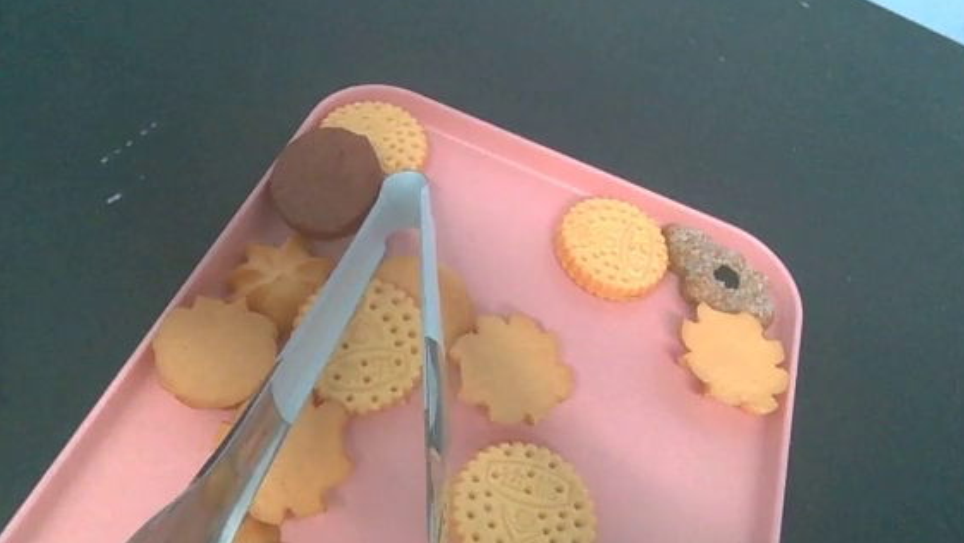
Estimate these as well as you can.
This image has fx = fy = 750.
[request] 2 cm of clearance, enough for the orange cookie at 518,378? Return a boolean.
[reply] false
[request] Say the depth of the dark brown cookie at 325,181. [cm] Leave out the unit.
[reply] 28.7
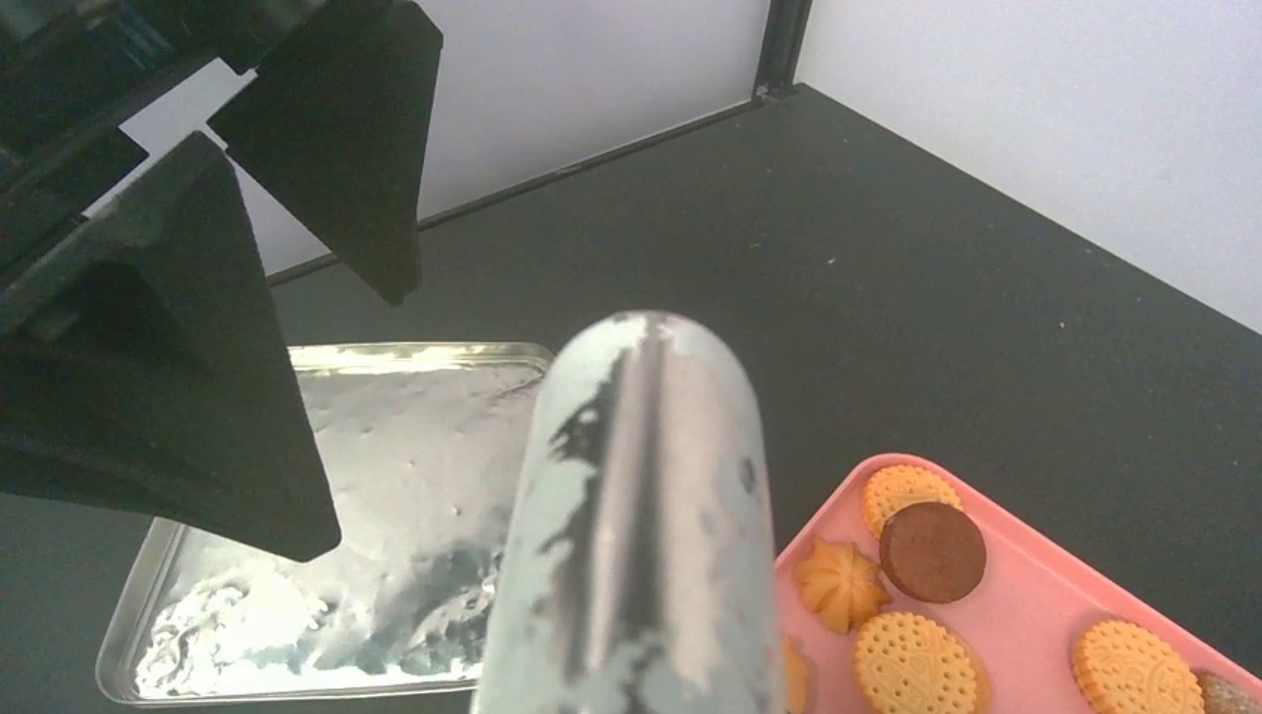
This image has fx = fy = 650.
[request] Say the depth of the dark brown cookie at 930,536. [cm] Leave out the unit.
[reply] 28.4
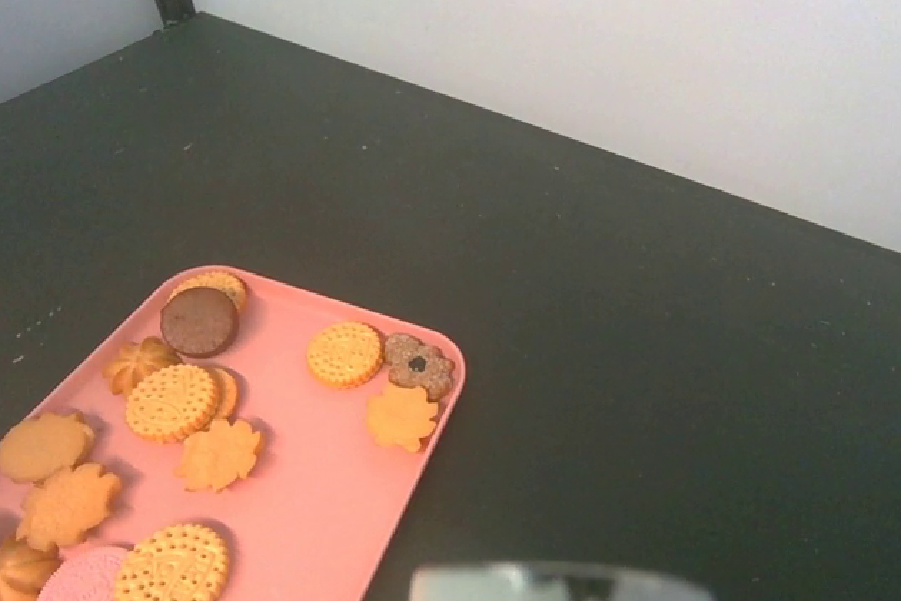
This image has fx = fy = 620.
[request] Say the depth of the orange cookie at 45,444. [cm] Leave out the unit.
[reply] 32.8
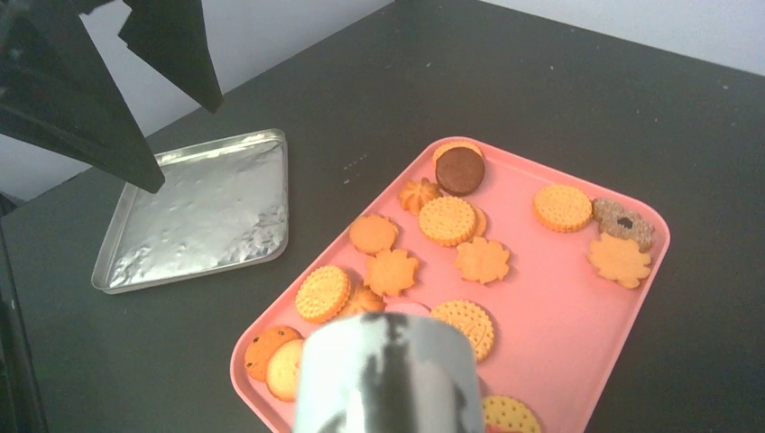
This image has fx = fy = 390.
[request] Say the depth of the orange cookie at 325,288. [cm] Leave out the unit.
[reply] 30.0
